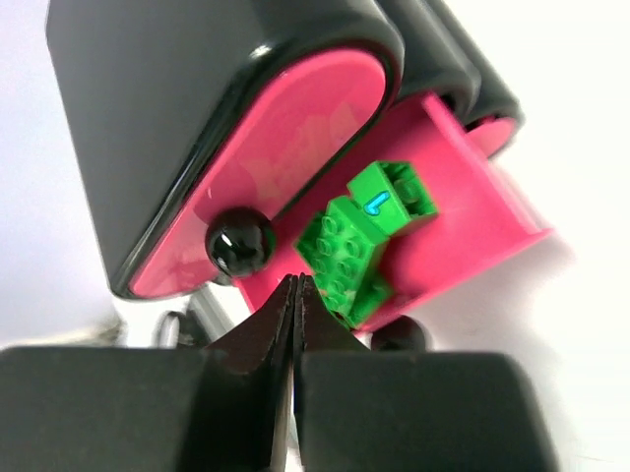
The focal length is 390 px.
1. When the round black knob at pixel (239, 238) is moved to the green lego at pixel (390, 194), does it go right or left in the photo?
right
2. Is the round black knob over 7 centimetres wide? Yes or no?
no
